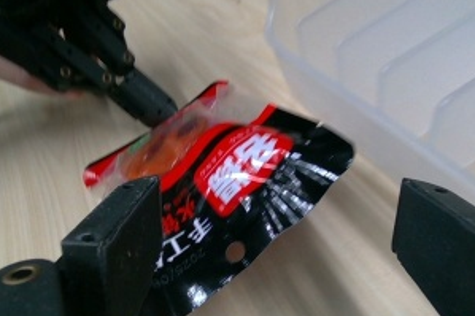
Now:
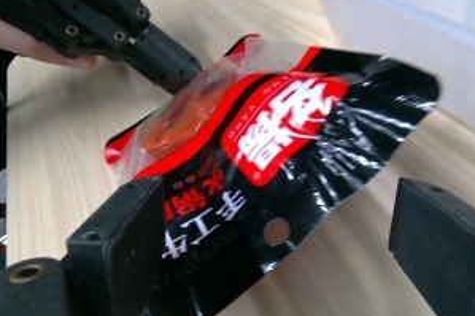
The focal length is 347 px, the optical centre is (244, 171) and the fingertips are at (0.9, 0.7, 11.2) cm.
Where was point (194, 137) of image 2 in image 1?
[170, 171]
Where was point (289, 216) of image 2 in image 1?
[246, 240]
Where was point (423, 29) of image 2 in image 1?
[348, 105]
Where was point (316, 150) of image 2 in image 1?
[268, 190]
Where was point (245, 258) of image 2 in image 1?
[210, 272]
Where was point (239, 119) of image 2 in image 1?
[209, 161]
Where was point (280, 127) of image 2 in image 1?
[241, 170]
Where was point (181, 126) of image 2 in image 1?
[159, 160]
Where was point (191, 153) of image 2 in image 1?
[168, 184]
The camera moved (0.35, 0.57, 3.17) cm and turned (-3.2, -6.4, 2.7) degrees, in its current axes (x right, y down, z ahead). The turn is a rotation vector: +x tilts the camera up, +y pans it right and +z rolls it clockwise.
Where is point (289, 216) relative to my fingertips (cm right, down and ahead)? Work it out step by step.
Match in image 1: (246, 240)
Lens distortion: small
With the camera's turn undone = (246, 240) rotated by (3.2, 6.4, -2.7) degrees = (288, 219)
Parallax in y = 219 - 216 = 3 px, too small to triangulate
Depth ~ 9.6 cm
Right of the camera = (x - centre x) * depth / focal length = (289 - 244) * 9.6 / 347 = 1.2 cm
Down from the camera = (y - centre y) * depth / focal length = (216 - 171) * 9.6 / 347 = 1.2 cm
From the fingertips = (right, down, depth) - fingertips = (1.2, 1.2, 9.6) - (0.9, 0.7, 11.2) = (0.3, 0.5, -1.6) cm
If I closed now, would that point be between the fingertips? yes
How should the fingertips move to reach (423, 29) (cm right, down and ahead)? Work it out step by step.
Match in image 1: (348, 105)
Lens distortion: small
With the camera's turn undone = (348, 105) rotated by (3.2, 6.4, -2.7) degrees = (390, 75)
Parallax in y = 75 - 29 = 46 px
Pixels from centre = 75 - 171 = -96 px
Depth = (focal length * move down - pixels from centre * move ahead) / parallax = (347 * 0.57 - (-96) * 3.17) / 46 = (197.79 - (-304.32)) / 46 = 502.11 / 46 = 10.9 cm
Right of the camera = (x - centre x) * depth / focal length = (423 - 244) * 10.9 / 347 = 5.6 cm
Down from the camera = (y - centre y) * depth / focal length = (29 - 171) * 10.9 / 347 = -4.5 cm
From the fingertips = (right, down, depth) - fingertips = (5.6, -4.5, 10.9) - (0.9, 0.7, 11.2) = (4.7, -5.2, -0.3) cm
If I closed now, would that point be between the fingertips? no
